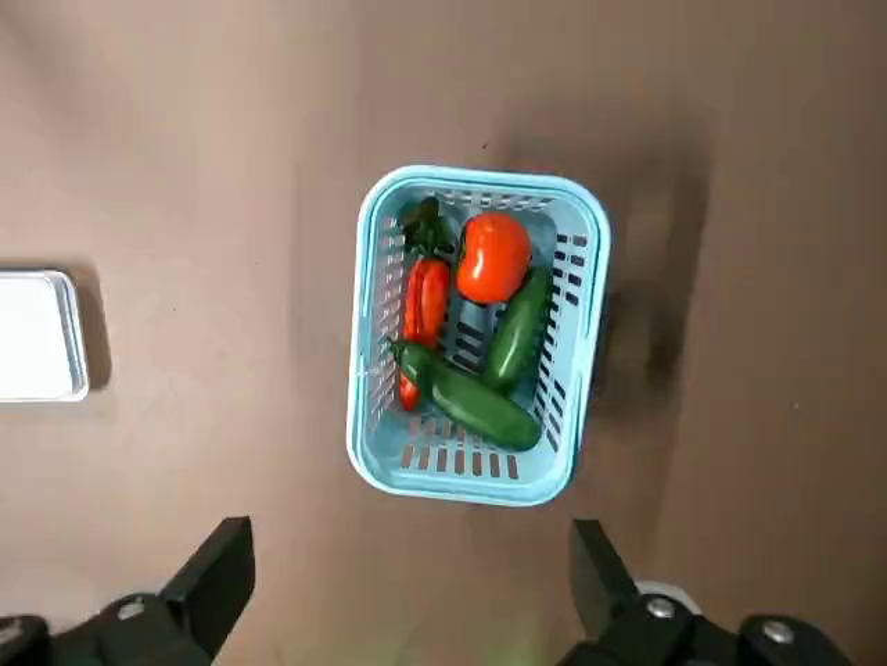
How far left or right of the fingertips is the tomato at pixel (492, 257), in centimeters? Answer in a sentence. Lining my fingers up with the tomato at pixel (492, 257) takes a sideways move of 5.1 cm right.
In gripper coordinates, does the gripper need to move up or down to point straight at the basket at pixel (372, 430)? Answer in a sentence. To aim directly at the basket at pixel (372, 430), the end effector must shift, in its own frame, down.
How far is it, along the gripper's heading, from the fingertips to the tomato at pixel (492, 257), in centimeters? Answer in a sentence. The remaining forward travel before the fingers are even with the tomato at pixel (492, 257) is 35.1 cm.
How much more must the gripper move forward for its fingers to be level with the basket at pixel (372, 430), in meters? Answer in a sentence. Only counting the approach direction, the basket at pixel (372, 430) is forward of the fingertip plane by 0.334 m.
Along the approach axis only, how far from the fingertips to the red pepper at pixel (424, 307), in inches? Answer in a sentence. In the gripper's forward direction, the gap from the tips to the red pepper at pixel (424, 307) measures 15.7 in.
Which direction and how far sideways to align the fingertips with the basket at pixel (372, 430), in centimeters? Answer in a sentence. Seen from the wrist camera, the basket at pixel (372, 430) is offset from the fingertips by 6.0 cm left.
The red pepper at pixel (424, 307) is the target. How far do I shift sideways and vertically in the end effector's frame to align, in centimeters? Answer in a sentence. To line the gripper up with the red pepper at pixel (424, 307) in its own frame, it should move 1.4 cm left and 3.7 cm up.
